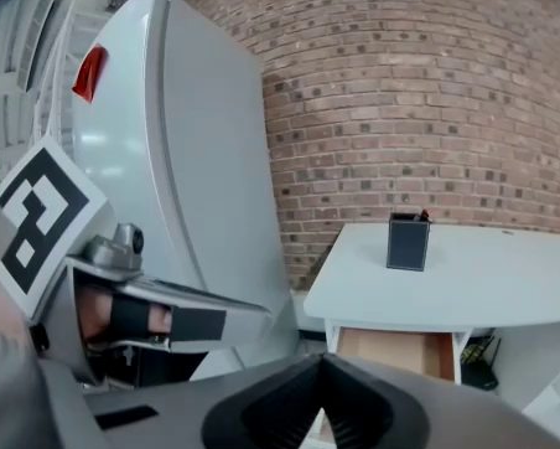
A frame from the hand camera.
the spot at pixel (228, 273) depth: 527 mm
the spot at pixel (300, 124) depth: 769 mm
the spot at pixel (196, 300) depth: 96 mm
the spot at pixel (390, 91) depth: 588 mm
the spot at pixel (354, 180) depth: 734 mm
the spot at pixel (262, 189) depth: 741 mm
